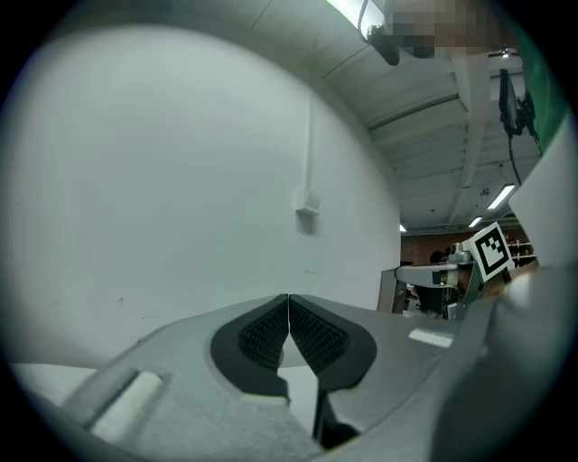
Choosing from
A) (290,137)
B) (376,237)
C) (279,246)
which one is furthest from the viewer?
(376,237)

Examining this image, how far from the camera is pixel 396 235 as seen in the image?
161.6cm

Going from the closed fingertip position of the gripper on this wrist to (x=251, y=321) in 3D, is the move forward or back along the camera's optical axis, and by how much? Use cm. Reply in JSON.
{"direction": "back", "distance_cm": 4.0}

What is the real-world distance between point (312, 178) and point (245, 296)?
523 mm

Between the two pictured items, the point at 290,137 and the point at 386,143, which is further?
the point at 386,143

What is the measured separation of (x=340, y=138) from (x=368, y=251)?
81.5 centimetres

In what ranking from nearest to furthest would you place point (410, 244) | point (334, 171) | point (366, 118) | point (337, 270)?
point (337, 270), point (334, 171), point (366, 118), point (410, 244)

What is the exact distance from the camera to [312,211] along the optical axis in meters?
0.492

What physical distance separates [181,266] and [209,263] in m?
0.070

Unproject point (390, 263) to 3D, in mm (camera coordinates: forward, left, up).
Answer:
(1323, -1152, -396)

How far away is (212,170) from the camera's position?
332mm

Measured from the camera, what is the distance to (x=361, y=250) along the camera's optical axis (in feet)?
2.715

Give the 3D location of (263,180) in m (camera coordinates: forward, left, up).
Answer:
(0.427, 0.087, 0.159)

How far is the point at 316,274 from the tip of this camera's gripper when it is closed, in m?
0.469

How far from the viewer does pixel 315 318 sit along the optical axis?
0.077 metres

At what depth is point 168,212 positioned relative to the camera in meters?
0.263

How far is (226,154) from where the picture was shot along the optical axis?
0.355 meters

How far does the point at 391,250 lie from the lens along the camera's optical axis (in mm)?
1367

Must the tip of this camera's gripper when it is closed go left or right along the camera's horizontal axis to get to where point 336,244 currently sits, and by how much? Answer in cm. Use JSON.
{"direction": "right", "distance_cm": 22.2}

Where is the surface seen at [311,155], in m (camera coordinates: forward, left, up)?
(0.581, -0.099, 0.342)

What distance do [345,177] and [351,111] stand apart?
1.031m

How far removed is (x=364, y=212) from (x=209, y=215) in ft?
3.082

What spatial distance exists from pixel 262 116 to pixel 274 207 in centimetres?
37.2

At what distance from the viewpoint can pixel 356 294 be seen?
0.759m

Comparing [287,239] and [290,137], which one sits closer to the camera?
[287,239]

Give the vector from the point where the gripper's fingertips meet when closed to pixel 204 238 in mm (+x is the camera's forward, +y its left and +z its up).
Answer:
(204, 225, 30)

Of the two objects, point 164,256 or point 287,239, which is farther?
point 287,239
